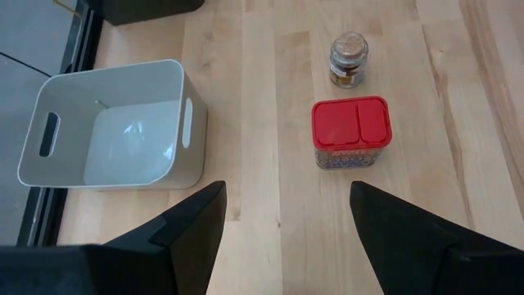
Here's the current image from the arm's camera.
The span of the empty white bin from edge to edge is 204 millimeters.
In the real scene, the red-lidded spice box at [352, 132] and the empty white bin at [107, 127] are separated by 338 millimeters, point to point.
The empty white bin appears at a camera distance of 380 millimeters.
